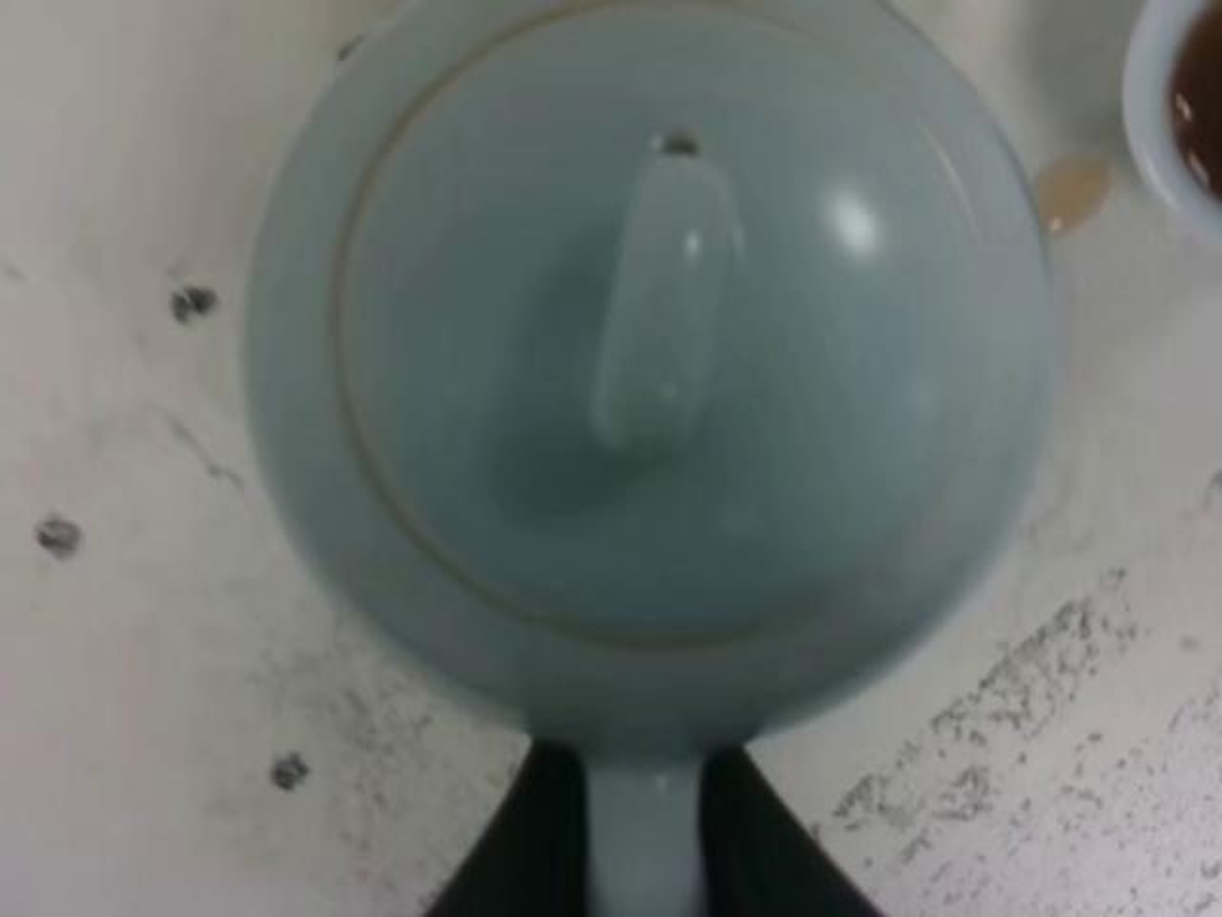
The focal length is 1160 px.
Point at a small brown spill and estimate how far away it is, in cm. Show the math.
Position in the image: (1072, 188)
Edge pixels: (1068, 156), (1078, 224)
Apparent span = √((1078 - 1068)² + (224 - 156)²) = 69 px
True span ≈ 1.3 cm
Depth = focal length × true span / apparent span = 1160 × 1.3 / 69 = 21.9 cm
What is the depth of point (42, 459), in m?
0.277
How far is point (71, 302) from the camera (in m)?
0.273
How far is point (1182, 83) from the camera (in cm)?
18.3
